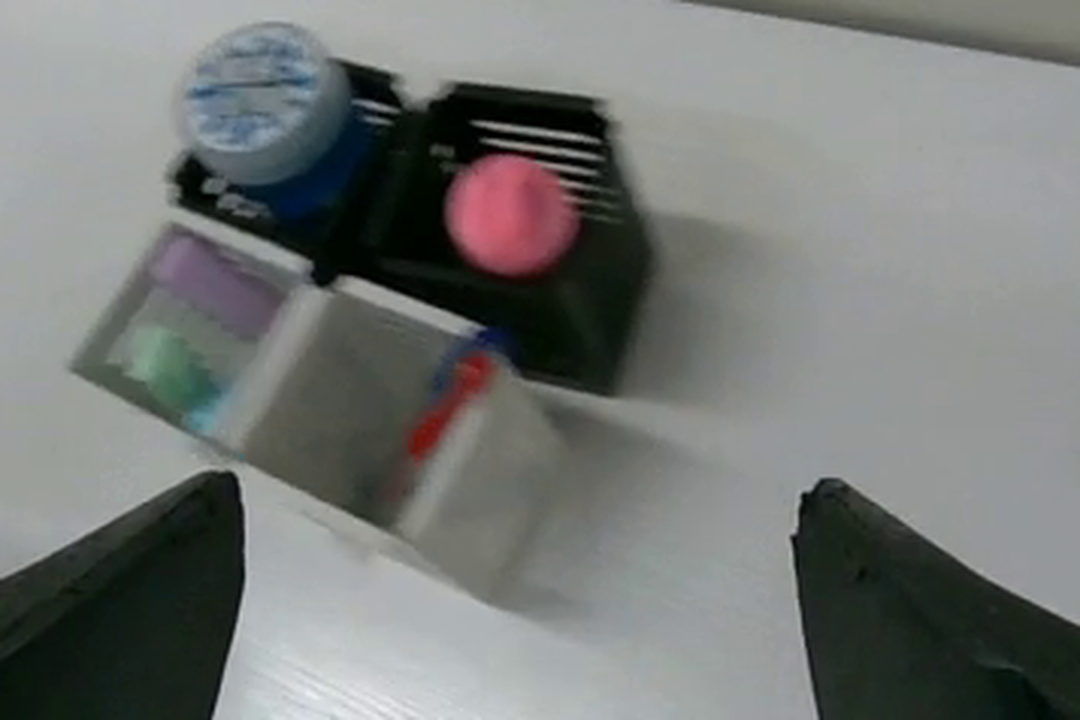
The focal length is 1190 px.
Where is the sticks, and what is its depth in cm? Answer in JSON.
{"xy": [210, 285], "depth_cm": 48.6}
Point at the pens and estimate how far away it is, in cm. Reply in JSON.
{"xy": [449, 403], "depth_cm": 43.4}
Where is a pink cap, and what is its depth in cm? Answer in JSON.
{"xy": [509, 210], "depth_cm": 41.5}
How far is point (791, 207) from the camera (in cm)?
53.2
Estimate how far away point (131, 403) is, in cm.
45.1
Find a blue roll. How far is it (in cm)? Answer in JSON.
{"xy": [264, 95], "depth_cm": 44.9}
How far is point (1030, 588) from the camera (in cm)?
44.0
